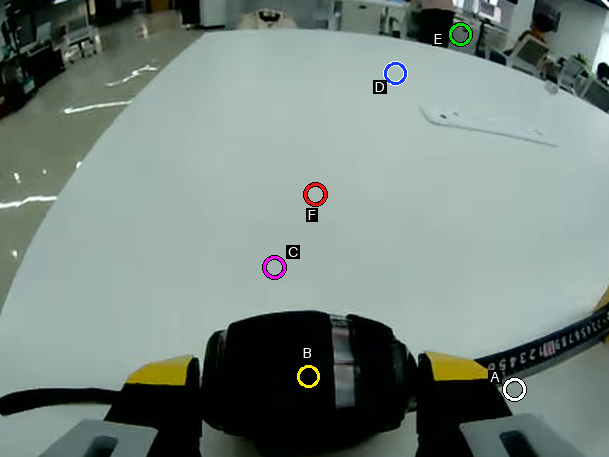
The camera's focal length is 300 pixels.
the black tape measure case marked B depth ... 3.1 inches
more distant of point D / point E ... point E
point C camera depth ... 8.1 inches
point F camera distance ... 10.1 inches
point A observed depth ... 5.6 inches
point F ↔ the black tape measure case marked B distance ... 7.6 inches
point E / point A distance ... 153.5 inches
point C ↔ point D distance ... 19.0 inches
